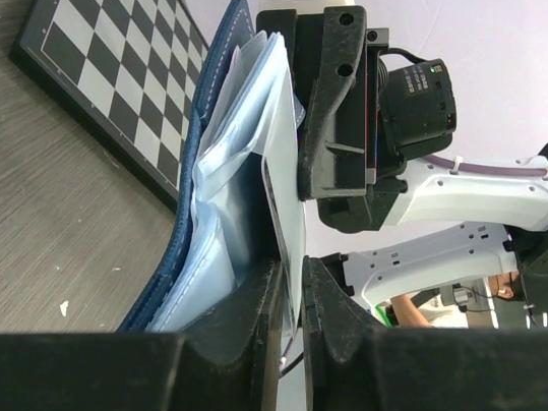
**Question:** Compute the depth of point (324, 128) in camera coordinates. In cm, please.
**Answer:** 18.9

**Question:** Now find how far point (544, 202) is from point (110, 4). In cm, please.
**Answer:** 44.8

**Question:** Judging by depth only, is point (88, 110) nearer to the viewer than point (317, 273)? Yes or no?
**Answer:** no

